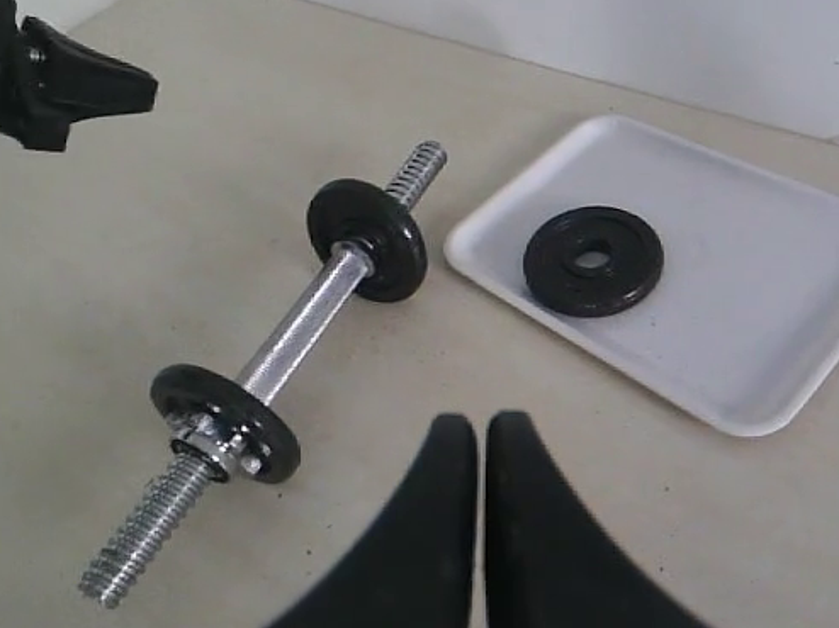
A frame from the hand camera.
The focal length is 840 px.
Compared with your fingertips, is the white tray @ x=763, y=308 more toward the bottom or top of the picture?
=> top
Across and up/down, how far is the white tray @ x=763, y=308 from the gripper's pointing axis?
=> 17 cm to the right, 15 cm down
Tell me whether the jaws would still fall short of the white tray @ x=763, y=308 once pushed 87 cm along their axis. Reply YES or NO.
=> NO
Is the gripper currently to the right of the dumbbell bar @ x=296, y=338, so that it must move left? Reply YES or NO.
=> YES
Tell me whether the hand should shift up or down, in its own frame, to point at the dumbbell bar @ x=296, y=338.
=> down
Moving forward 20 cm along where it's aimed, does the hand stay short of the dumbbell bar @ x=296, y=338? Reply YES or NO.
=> YES
